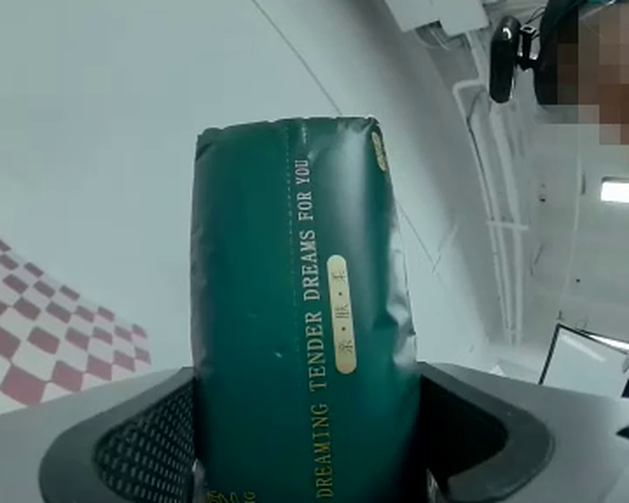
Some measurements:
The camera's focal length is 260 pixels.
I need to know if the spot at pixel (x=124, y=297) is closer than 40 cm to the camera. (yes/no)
No
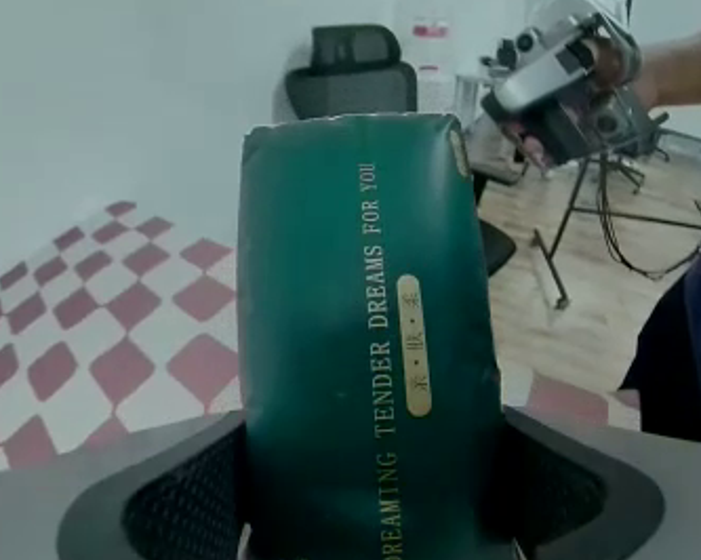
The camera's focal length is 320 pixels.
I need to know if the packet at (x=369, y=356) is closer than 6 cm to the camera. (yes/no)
No
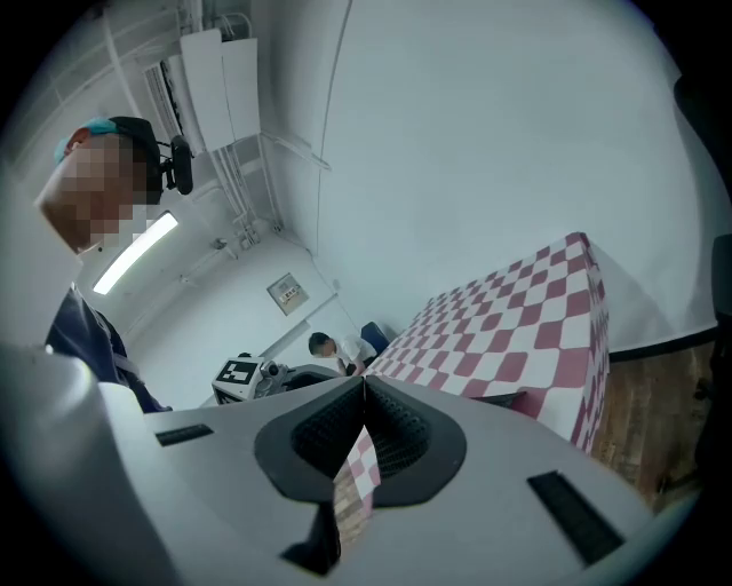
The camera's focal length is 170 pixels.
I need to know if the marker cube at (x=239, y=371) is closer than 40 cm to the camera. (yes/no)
Yes
